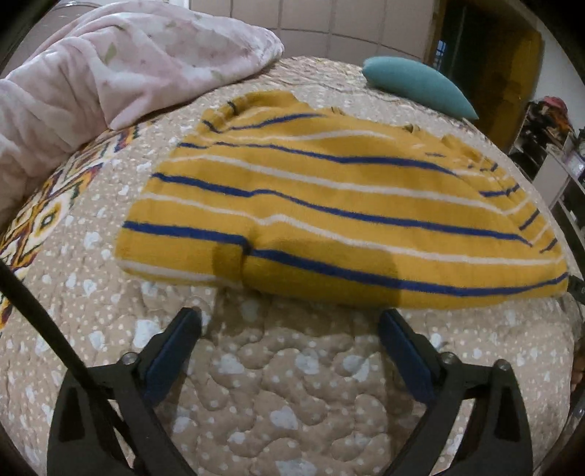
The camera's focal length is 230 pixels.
**Give the pixel coordinates of the small mustard-yellow garment.**
(329, 205)

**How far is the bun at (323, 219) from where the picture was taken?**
Not in view

**Measure pixel (372, 408) to pixel (199, 341), straight line.**
90 mm

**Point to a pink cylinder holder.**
Not in view

**How far is pixel (408, 325) to pixel (170, 368)?**
103 mm

